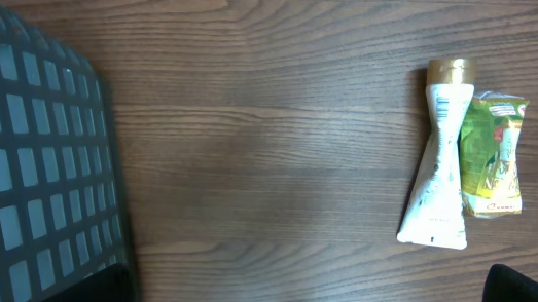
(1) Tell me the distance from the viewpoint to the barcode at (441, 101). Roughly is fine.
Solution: ~13 inches
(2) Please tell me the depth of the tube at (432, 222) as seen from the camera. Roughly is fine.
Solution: ~15 inches
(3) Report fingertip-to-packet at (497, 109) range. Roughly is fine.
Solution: ~13 inches
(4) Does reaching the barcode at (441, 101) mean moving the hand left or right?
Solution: right
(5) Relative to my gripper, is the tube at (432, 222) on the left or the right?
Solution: right
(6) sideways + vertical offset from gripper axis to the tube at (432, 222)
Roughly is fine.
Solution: 6 inches right / 6 inches down
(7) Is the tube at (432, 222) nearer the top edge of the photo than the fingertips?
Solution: yes
